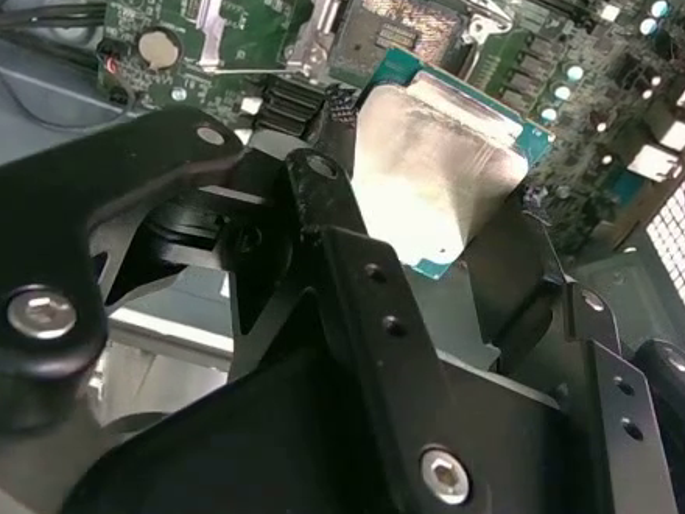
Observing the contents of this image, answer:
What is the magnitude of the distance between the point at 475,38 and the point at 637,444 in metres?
0.258

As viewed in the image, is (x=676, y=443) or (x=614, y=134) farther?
(x=614, y=134)

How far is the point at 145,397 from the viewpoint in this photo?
419 mm

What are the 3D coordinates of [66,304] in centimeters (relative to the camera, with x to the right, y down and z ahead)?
(-2.8, 0.5, 6.5)

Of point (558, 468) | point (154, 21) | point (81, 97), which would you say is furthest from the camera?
point (81, 97)

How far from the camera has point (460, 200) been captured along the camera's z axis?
14.9 centimetres

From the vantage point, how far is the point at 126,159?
0.089 meters

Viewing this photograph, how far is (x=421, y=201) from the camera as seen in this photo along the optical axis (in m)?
0.150

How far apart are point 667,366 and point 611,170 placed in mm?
271

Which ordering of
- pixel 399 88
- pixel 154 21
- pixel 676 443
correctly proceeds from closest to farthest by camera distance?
pixel 676 443 → pixel 399 88 → pixel 154 21

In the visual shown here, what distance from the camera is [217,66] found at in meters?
0.327

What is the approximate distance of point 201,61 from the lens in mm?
320

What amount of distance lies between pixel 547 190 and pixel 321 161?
0.908 ft

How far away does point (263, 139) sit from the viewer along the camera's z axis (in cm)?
12.3

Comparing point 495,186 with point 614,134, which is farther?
point 614,134

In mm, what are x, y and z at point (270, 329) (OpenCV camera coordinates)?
(-11, 11, 99)

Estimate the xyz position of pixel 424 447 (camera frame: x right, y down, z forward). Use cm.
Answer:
(0.8, 2.0, 6.5)

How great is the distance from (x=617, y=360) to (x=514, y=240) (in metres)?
0.046

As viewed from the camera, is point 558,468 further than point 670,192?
No

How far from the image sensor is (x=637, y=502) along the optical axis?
7.2 centimetres

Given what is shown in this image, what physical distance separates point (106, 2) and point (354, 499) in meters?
0.314

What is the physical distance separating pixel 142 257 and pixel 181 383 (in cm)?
33.7

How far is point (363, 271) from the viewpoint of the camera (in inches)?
3.39
